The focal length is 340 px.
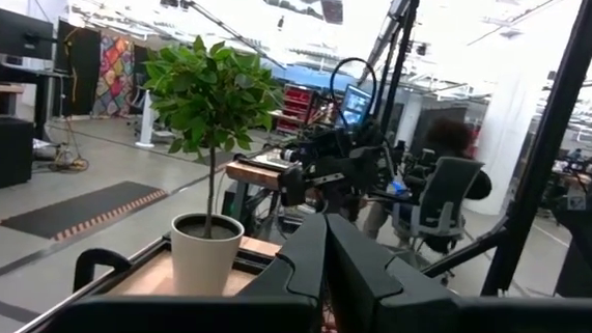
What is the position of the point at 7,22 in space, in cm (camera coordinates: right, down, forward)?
(-285.0, -142.5, 334.2)

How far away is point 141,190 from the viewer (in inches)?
139.86

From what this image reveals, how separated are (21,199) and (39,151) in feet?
3.497

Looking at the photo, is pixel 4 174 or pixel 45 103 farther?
pixel 45 103

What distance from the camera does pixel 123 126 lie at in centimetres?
625.1

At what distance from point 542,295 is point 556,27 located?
3188 millimetres

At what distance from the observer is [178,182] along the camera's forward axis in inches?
160.61

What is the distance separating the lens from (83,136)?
16.844 feet

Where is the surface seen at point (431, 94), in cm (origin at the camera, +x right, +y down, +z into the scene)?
(199.6, -105.1, 491.0)

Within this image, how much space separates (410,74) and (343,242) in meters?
5.305

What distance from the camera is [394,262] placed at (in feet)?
0.231

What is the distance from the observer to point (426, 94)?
16.155ft

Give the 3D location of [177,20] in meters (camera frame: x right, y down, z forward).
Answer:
(-1.868, -2.312, 5.333)

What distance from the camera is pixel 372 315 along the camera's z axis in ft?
0.202

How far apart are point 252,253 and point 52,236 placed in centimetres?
222.8

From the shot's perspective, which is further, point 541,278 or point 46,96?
point 46,96

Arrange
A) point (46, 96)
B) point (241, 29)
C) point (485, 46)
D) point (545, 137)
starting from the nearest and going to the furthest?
1. point (545, 137)
2. point (46, 96)
3. point (485, 46)
4. point (241, 29)

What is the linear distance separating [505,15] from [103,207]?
17.016 feet

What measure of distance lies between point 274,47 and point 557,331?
5587 millimetres

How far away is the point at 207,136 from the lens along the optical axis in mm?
539

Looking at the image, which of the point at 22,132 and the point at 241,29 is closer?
the point at 22,132

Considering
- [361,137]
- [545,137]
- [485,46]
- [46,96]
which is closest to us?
[361,137]

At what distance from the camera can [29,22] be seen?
3.515m
